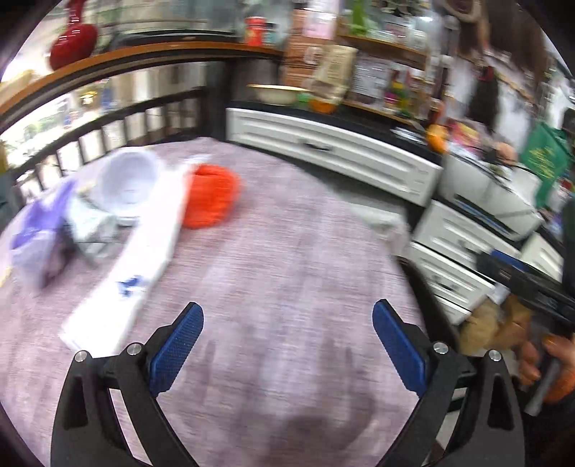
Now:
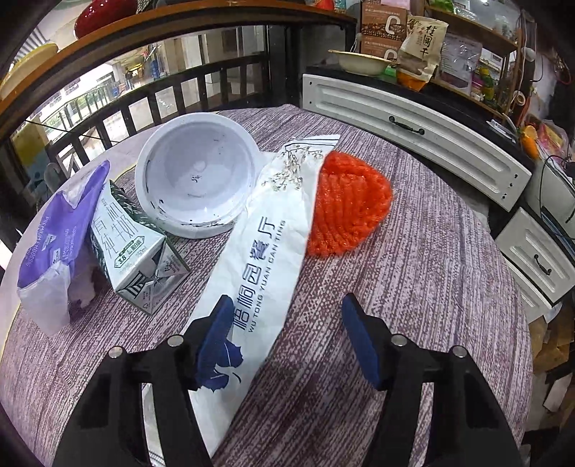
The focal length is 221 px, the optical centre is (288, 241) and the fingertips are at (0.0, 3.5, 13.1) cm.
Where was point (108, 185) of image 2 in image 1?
[75, 194]
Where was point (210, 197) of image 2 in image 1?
[140, 203]
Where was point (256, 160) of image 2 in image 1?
[161, 176]
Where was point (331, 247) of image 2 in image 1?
[200, 221]
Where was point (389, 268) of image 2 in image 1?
[241, 232]
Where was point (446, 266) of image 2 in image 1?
[291, 229]
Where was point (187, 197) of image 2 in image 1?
[125, 203]
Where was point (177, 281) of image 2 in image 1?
[114, 249]
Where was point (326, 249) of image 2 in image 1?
[197, 222]
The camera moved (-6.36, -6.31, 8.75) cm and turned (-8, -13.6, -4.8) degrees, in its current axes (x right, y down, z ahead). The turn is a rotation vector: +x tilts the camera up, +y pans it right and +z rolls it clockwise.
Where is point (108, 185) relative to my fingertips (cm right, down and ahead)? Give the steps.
Match in image 1: (75, 194)
Lens distortion: too large to triangulate
Depth by eye ≈ 14.2 cm
Right of the camera ≈ -15.9 cm
Down from the camera ≈ -5.0 cm
From the fingertips = (right, down, depth) - fingertips = (-15.9, -5.0, 14.2) - (0.0, 3.5, 13.1) = (-15.9, -8.5, 1.1) cm
Is that point where the fingertips would close? no
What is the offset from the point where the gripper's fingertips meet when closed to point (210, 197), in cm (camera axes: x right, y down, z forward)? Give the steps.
Match in image 1: (140, 203)
Lens distortion: too large to triangulate
Depth by eye ≈ 18.2 cm
Right of the camera ≈ -6.8 cm
Down from the camera ≈ -3.9 cm
From the fingertips = (right, down, depth) - fingertips = (-6.8, -3.9, 18.2) - (0.0, 3.5, 13.1) = (-6.8, -7.4, 5.1) cm
Is that point where the fingertips would close? no
